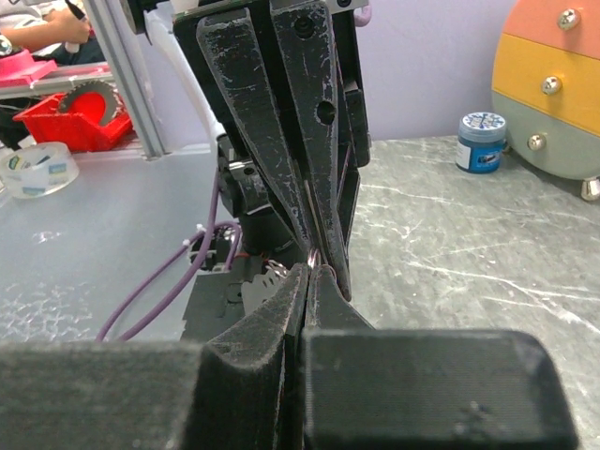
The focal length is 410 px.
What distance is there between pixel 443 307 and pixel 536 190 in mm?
255

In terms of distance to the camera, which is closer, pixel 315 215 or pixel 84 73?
pixel 315 215

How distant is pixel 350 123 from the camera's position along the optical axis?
0.199 meters

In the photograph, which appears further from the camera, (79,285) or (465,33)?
(465,33)

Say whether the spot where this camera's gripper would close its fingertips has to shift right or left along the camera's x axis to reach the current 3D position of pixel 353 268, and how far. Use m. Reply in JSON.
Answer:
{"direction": "right", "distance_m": 0.058}

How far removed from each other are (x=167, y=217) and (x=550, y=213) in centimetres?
51.4

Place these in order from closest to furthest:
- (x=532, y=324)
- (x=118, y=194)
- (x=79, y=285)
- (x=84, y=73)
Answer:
1. (x=532, y=324)
2. (x=79, y=285)
3. (x=118, y=194)
4. (x=84, y=73)

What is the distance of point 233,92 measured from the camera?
0.161 meters

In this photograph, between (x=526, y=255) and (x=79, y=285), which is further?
(x=79, y=285)

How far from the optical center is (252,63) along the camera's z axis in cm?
15.7

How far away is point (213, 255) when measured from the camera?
1.640 feet

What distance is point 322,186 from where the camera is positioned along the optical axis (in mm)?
169

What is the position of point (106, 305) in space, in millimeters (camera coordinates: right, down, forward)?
(-215, 89, 469)

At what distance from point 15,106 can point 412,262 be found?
1241 millimetres

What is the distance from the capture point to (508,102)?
0.553m

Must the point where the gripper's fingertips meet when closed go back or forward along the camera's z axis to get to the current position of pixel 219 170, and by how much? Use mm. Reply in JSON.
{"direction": "forward", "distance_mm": 277}

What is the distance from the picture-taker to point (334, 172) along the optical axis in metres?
0.170

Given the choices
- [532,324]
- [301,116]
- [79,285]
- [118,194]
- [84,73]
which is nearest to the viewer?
[301,116]

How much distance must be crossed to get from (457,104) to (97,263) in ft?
1.948

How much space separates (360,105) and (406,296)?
27.5cm

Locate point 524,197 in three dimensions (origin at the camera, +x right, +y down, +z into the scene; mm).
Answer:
(302, -37, 525)

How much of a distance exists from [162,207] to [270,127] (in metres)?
0.486

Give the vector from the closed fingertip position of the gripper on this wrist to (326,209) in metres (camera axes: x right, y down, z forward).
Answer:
(0.006, -0.024, 0.021)

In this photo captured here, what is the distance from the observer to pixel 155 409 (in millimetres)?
31

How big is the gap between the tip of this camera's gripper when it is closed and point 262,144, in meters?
0.057

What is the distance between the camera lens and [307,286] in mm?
119

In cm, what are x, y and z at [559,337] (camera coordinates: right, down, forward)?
(24.1, 10.4, 35.9)
